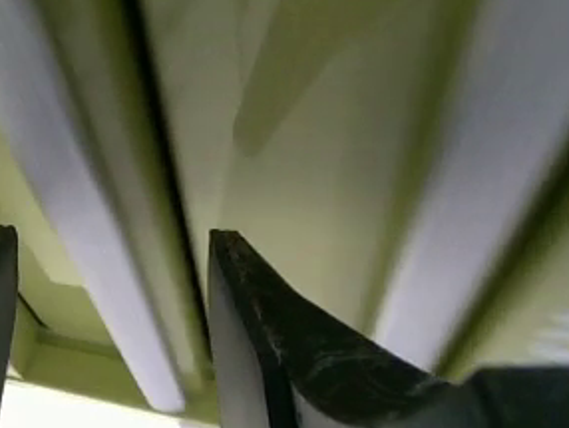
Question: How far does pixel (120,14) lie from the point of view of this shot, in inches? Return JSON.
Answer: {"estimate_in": 4.2}

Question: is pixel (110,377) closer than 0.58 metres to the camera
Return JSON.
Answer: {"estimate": true}

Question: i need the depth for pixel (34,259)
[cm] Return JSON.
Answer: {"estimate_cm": 20.9}

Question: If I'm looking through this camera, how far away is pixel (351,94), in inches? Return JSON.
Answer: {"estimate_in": 4.4}

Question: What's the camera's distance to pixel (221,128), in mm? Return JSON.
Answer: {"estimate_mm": 130}

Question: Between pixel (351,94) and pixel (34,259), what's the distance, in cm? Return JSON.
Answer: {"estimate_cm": 12.8}

